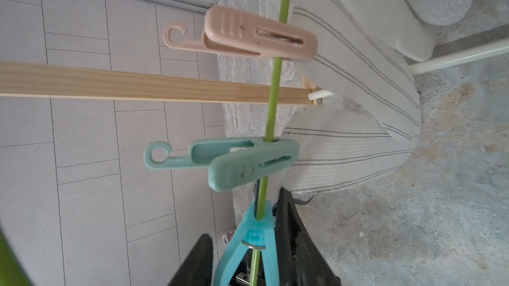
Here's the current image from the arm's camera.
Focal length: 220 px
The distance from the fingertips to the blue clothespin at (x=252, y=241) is 2.4 centimeters.
